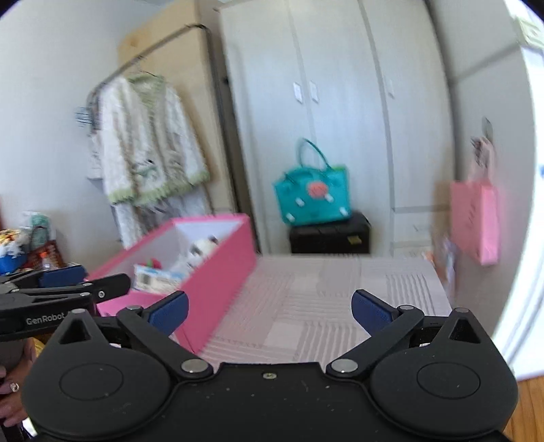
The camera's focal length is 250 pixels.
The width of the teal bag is 29.4cm.
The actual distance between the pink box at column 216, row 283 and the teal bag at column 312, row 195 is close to 69.0cm.
